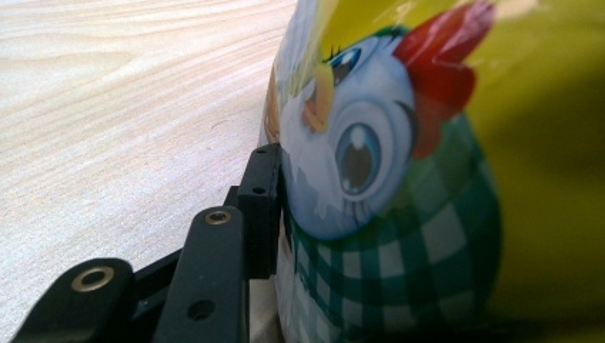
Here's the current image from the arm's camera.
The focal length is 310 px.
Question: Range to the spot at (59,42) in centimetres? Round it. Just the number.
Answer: 15

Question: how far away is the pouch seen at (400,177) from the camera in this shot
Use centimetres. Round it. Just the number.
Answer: 5

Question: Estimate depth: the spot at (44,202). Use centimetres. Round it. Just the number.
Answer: 10

